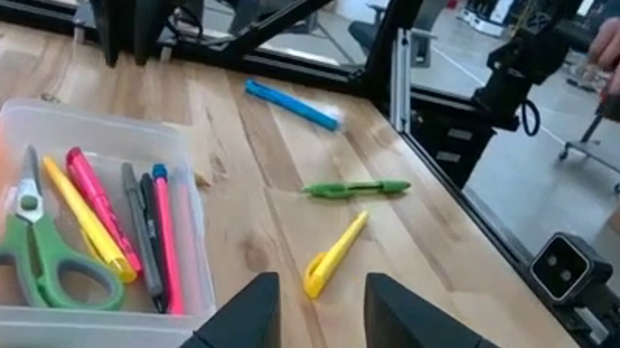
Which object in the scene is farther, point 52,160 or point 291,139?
point 291,139

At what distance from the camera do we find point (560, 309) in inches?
16.29

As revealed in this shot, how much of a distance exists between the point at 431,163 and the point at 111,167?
38.7 cm

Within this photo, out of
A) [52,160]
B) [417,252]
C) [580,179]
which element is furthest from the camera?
[580,179]

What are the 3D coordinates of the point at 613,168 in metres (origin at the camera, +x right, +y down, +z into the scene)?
(2.143, -0.032, 3.675)

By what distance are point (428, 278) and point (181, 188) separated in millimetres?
208

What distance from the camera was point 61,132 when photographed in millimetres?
376

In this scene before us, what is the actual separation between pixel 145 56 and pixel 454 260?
31.7 cm

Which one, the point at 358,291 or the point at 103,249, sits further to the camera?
the point at 358,291

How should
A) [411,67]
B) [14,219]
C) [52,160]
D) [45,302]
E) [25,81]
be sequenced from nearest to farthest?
[45,302] → [14,219] → [52,160] → [25,81] → [411,67]

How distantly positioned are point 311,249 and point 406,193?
17.9 cm

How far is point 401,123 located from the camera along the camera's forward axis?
0.71 meters

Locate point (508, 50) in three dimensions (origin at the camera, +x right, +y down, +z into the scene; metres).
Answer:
(0.318, -0.197, 0.841)

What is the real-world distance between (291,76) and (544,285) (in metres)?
0.45

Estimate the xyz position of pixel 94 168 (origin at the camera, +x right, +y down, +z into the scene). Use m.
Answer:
(-0.168, -0.004, 0.384)

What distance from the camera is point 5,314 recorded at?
8.02 inches

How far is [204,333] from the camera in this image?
0.07m

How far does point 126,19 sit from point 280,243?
0.741 ft

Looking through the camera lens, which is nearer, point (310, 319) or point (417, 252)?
point (310, 319)

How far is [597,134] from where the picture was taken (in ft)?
13.18

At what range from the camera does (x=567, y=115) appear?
13.998ft

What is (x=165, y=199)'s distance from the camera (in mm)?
368

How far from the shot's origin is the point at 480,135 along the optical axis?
2.840 ft
